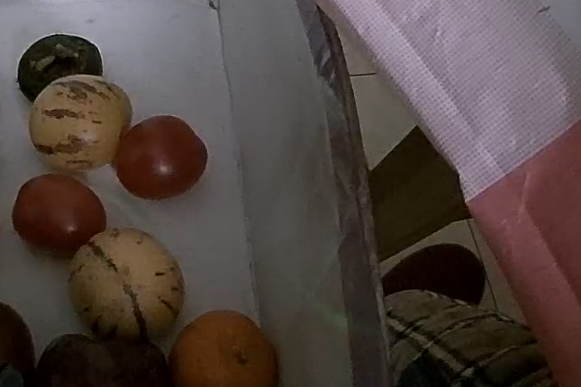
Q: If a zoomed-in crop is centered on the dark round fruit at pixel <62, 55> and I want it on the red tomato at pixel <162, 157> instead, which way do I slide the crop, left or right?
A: right
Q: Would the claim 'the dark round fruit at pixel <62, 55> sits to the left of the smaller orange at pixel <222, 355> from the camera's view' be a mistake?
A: no
